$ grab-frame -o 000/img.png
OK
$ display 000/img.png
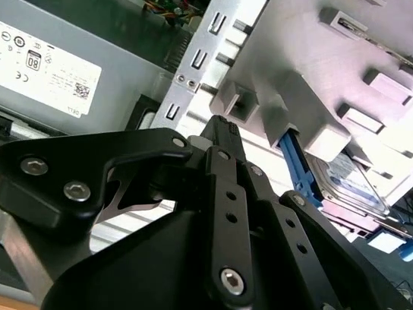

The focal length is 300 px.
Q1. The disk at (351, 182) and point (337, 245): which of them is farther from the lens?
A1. The disk at (351, 182) is the farther one.

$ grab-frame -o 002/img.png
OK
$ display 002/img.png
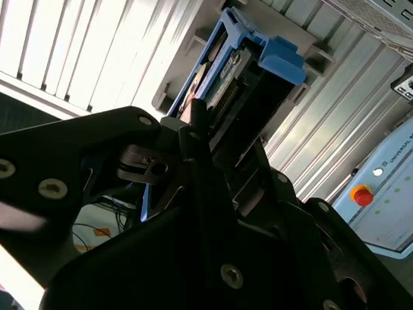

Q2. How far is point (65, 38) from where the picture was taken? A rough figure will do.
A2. Roughly 44 centimeters from the viewpoint.

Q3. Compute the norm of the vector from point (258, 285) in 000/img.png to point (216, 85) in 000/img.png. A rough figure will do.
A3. Roughly 31 centimeters in a straight line.

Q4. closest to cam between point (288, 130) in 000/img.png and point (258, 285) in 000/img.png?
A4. Point (258, 285) in 000/img.png is closer.

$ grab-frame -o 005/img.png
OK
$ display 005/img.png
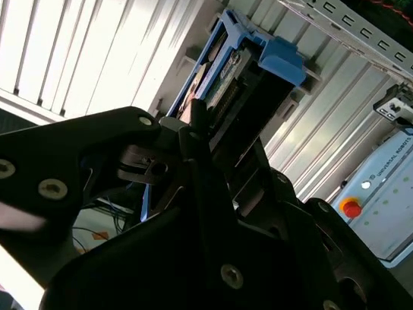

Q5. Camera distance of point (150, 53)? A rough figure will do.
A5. Roughly 46 centimeters from the viewpoint.

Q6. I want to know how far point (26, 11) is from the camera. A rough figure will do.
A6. I'd estimate 42 centimeters.

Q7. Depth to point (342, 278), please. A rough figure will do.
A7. It's roughly 11 centimeters from the lens.

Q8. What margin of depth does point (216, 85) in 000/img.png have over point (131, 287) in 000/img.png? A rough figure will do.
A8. Around 30 centimeters deeper.

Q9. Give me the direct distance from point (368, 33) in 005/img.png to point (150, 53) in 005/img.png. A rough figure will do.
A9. It comes to 30 centimeters.

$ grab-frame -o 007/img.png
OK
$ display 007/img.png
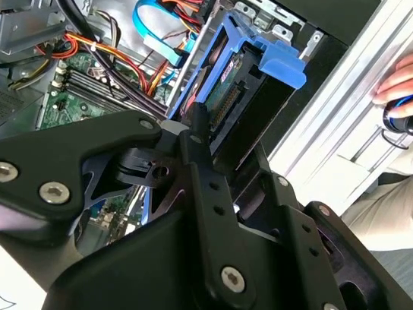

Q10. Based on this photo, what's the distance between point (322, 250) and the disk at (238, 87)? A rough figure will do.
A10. It's about 7 centimeters.

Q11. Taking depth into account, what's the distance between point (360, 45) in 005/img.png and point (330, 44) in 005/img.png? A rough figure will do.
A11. 14 centimeters

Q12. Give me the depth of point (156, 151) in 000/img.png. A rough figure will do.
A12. Roughly 10 centimeters from the viewpoint.

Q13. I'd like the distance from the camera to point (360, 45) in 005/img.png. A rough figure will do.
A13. Looks like 32 centimeters.

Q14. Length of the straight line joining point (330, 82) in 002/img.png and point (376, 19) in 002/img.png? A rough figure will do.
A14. They're about 16 centimeters apart.

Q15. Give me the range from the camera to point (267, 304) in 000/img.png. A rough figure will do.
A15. Depth: 7 centimeters.

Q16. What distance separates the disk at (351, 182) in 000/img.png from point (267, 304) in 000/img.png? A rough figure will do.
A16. Close to 26 centimeters.

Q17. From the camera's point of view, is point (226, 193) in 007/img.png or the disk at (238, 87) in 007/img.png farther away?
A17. I'd go with the disk at (238, 87) in 007/img.png.

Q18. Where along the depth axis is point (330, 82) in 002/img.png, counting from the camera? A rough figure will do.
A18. Roughly 48 centimeters.

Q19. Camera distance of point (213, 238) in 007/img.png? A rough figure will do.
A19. 7 centimeters from the camera.

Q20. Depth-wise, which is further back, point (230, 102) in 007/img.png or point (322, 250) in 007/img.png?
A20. Point (230, 102) in 007/img.png is deeper.

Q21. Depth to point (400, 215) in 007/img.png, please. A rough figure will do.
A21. Approximately 81 centimeters.

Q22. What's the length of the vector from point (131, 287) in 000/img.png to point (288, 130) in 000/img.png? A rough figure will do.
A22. Best guess: 31 centimeters.

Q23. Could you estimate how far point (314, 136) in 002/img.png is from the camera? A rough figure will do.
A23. 53 centimeters or so.

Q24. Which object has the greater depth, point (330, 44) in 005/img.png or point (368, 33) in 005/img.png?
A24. Point (330, 44) in 005/img.png sits farther back.

